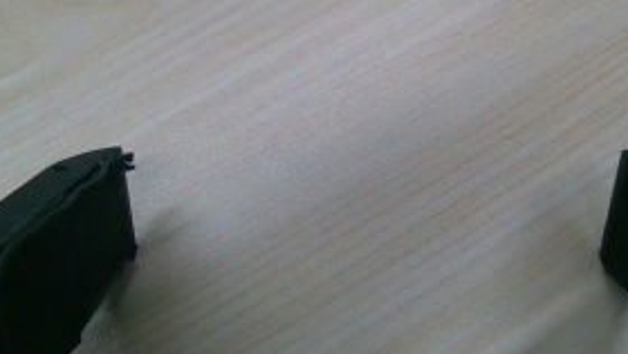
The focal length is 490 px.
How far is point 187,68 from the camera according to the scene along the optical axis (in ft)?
0.382

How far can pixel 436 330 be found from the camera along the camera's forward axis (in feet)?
0.307

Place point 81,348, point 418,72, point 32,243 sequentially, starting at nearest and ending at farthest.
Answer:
point 32,243 → point 81,348 → point 418,72

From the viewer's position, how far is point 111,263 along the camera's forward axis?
81 millimetres

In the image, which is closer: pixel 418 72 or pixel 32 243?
pixel 32 243

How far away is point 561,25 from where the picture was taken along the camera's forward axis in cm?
11.9

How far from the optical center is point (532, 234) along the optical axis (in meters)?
0.100

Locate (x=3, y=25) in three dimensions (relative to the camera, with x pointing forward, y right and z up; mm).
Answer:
(123, -79, 39)

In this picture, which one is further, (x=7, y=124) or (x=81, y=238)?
(x=7, y=124)

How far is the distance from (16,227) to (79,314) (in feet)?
0.058

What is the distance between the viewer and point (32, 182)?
0.242 ft

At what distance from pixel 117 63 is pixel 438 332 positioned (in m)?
0.094

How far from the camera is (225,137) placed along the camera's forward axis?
110 millimetres

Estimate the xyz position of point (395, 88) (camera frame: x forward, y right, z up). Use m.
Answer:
(0.113, 0.019, 0.021)

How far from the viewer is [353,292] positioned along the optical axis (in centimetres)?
9.7

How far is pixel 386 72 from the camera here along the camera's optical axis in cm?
11.5

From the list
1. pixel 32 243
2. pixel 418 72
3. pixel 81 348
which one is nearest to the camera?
pixel 32 243

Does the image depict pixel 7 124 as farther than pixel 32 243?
Yes

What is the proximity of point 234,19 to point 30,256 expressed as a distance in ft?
0.260

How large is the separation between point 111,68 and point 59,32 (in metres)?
0.019

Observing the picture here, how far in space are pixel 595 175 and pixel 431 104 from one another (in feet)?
0.126

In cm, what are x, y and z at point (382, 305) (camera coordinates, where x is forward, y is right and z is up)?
(9.5, 1.3, -2.5)

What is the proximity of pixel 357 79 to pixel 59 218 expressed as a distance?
71 millimetres
